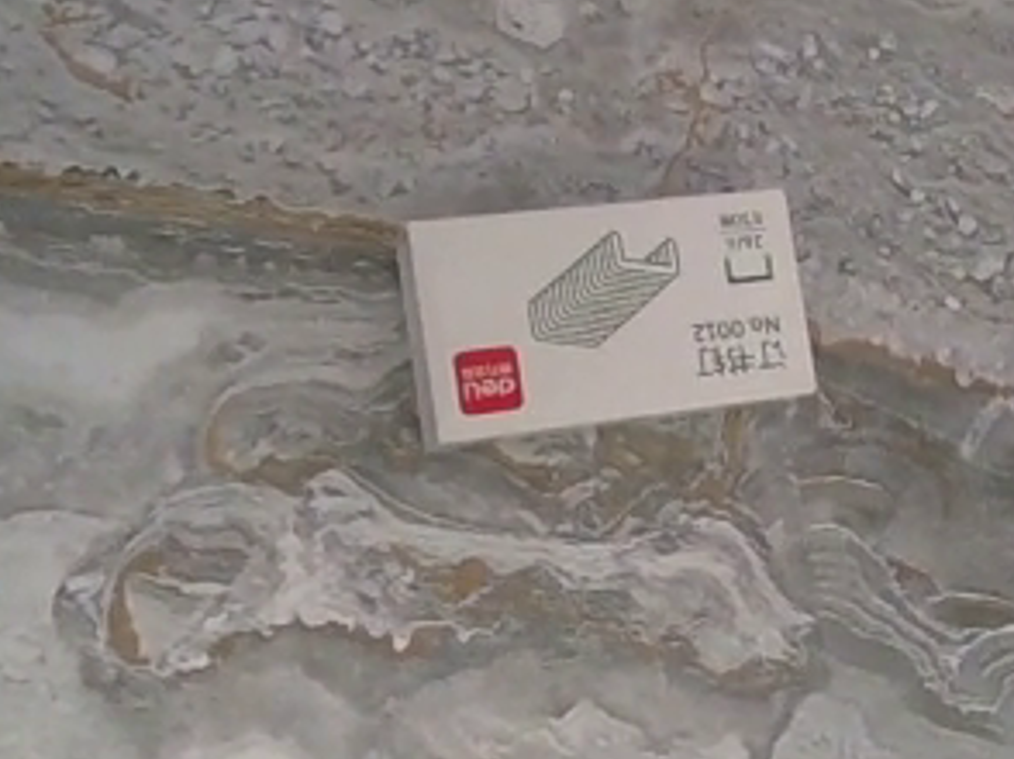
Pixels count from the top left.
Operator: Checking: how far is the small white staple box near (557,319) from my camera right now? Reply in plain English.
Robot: Along the camera's viewing axis, the small white staple box near (557,319) is 18.4 cm out.
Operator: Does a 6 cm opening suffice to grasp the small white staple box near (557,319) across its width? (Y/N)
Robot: Y
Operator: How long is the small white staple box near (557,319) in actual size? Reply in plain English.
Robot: The longest measurement of the small white staple box near (557,319) is around 5.5 cm.
